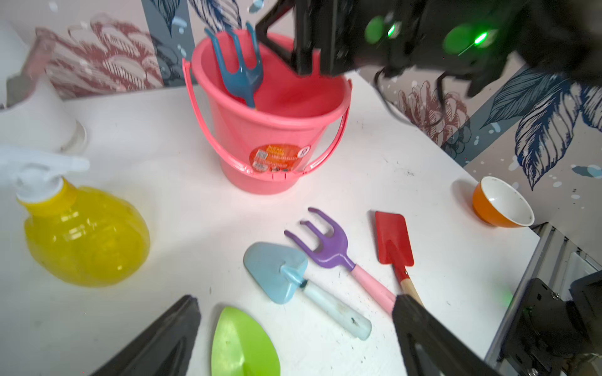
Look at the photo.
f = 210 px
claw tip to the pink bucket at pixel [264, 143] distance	196 mm.
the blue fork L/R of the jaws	Left.
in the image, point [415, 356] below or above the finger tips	Below.
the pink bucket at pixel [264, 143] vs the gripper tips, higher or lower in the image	Higher.
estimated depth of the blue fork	326 mm.
